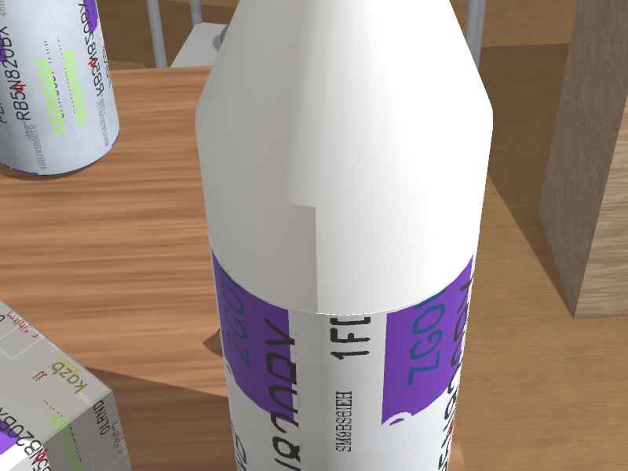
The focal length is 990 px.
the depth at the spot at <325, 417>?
Approx. 28.0 cm
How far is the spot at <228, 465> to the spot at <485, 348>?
Approx. 126.6 cm
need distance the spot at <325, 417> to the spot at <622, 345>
Approx. 143.3 cm
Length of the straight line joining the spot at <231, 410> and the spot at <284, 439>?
Approx. 3.3 cm
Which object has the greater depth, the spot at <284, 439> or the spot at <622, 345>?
The spot at <622, 345>
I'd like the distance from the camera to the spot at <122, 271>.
Approx. 47.6 cm
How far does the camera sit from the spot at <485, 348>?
Approx. 161.8 cm
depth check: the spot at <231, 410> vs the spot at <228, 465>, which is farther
The spot at <228, 465>
